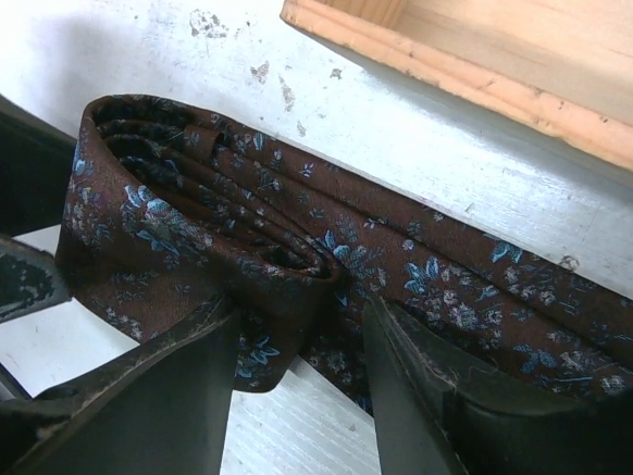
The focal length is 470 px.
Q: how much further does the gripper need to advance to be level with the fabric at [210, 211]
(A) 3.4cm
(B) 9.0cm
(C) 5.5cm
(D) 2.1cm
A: A
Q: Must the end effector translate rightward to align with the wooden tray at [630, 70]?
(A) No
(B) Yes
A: B
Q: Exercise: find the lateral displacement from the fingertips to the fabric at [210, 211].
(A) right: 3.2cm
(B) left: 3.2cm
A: B
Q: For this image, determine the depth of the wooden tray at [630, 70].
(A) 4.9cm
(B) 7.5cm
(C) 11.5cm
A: C
